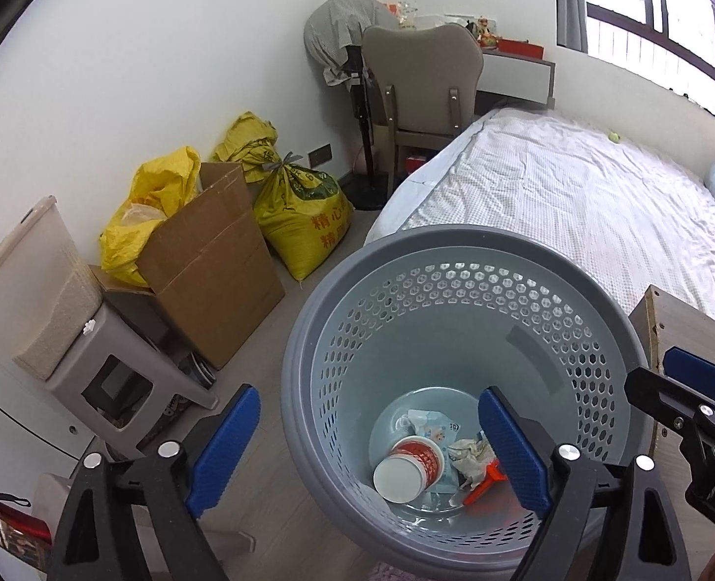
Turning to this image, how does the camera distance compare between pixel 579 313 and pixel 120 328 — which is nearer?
pixel 579 313

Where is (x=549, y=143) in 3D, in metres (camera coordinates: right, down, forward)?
(0.596, -0.476, 0.730)

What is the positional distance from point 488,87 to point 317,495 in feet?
4.67

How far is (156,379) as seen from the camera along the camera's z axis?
0.64m

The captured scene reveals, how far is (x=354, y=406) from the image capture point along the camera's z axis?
0.28 metres

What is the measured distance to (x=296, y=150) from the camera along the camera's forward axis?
50.49 inches

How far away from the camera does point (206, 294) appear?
0.80 metres

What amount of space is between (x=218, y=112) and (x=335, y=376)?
1.08m

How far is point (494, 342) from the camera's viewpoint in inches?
12.40

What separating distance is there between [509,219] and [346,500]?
476mm

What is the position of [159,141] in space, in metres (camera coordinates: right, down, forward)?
(-0.645, -0.492, 0.739)

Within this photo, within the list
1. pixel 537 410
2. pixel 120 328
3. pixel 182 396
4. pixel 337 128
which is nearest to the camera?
pixel 537 410

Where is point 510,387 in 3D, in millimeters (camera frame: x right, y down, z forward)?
(188, 119, 326)

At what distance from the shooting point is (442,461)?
1.003 ft

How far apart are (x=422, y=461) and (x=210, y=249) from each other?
73.8 cm

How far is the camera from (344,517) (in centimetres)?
11.3

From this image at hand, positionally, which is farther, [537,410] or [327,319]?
[537,410]

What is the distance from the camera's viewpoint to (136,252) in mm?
527

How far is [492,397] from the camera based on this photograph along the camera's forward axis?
0.10 m

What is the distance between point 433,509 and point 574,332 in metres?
0.27

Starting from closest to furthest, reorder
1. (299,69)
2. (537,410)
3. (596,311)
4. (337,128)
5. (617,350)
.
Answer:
(617,350)
(596,311)
(537,410)
(299,69)
(337,128)

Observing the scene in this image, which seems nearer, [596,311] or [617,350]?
[617,350]

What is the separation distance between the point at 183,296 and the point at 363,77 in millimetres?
1103
